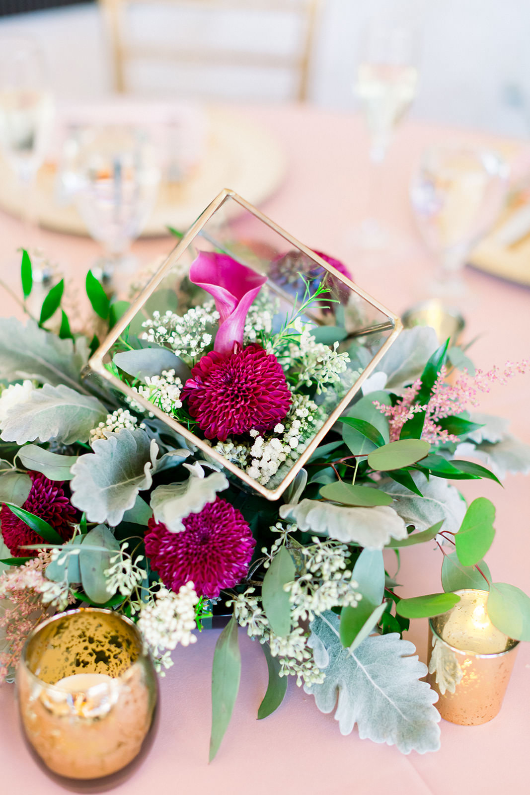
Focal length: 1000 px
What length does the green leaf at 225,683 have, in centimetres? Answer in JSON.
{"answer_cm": 7.6}
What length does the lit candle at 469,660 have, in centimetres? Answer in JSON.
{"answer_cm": 7.2}
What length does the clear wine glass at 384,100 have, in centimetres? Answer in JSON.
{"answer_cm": 23.9}
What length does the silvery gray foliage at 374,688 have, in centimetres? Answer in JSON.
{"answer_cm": 9.1}
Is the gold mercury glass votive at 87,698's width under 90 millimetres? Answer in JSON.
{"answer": true}
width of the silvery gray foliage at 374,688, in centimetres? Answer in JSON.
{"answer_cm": 5.8}
